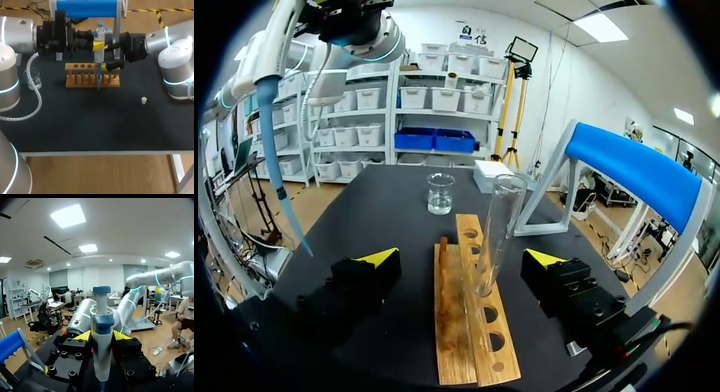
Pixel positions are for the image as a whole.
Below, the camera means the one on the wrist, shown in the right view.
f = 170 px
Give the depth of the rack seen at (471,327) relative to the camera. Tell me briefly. Measured from the camera, the rack seen at (471,327) is 11.7cm away.
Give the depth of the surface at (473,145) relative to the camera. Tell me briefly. Measured from the camera, the surface at (473,145) is 176.2cm away.
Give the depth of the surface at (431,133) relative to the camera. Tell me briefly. Measured from the camera, the surface at (431,133) is 204.0cm away.
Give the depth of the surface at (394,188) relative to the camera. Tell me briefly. Measured from the camera, the surface at (394,188) is 49.7cm away.
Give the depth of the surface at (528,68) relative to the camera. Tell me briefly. Measured from the camera, the surface at (528,68) is 141.0cm away.
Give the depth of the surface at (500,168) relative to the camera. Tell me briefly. Measured from the camera, the surface at (500,168) is 56.5cm away.
